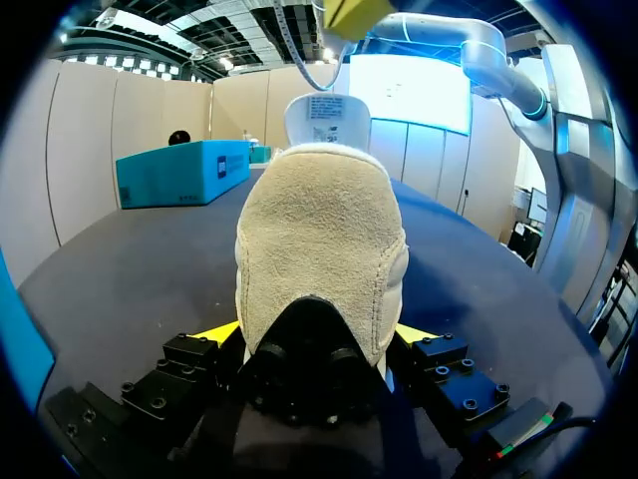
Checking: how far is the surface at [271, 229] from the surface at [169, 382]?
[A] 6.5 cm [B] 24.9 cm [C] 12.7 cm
[A] 6.5 cm
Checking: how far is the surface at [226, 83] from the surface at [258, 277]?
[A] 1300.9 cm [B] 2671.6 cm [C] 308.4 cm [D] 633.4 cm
[C] 308.4 cm
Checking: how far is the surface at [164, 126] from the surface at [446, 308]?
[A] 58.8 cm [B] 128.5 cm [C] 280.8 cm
[C] 280.8 cm
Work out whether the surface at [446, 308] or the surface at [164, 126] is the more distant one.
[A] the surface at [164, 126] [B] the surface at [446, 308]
[A] the surface at [164, 126]
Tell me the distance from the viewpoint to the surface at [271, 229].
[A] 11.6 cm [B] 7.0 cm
[B] 7.0 cm
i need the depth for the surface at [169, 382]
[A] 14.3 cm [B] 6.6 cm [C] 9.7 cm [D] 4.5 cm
[D] 4.5 cm
